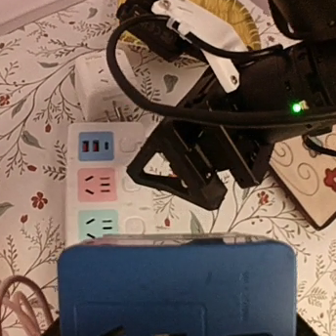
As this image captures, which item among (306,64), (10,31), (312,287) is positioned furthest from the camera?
(10,31)

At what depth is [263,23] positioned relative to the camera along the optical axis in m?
0.523

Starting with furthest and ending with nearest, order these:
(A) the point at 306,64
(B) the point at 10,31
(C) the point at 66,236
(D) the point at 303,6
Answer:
(B) the point at 10,31, (C) the point at 66,236, (A) the point at 306,64, (D) the point at 303,6

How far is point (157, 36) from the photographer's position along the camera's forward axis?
20.5 centimetres

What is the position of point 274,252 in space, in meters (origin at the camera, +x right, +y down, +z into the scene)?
(0.025, 0.020, 0.073)

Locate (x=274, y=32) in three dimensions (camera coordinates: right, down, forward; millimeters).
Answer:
(180, -231, 518)

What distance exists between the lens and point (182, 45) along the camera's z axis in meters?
0.204

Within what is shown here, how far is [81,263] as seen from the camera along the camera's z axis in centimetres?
7.2

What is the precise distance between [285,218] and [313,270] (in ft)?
0.227

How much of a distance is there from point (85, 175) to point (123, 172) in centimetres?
3.6

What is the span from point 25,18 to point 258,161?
39.4cm

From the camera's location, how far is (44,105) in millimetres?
359

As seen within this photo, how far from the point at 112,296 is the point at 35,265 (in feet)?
0.817

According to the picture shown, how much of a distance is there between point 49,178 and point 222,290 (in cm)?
28.7

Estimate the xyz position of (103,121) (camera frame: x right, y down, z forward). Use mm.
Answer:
(-70, -51, 358)

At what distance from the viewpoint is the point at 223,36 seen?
19.6 cm

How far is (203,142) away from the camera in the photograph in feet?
0.653

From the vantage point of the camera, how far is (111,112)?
353mm

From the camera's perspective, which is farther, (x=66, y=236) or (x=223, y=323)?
(x=66, y=236)

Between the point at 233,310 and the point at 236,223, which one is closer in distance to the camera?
the point at 233,310

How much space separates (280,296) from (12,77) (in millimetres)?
392

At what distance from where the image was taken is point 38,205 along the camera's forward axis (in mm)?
310

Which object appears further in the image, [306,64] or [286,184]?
[286,184]
